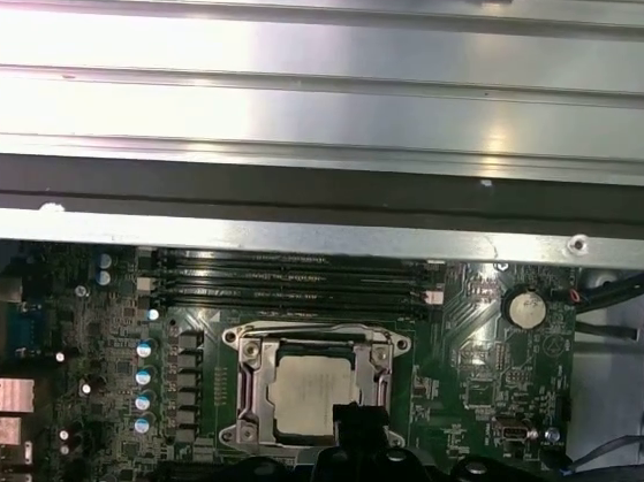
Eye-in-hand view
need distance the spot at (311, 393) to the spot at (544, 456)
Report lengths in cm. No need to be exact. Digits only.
14
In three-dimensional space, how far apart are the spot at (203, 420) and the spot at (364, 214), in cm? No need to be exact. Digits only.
20
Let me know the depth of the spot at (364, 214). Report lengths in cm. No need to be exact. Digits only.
10
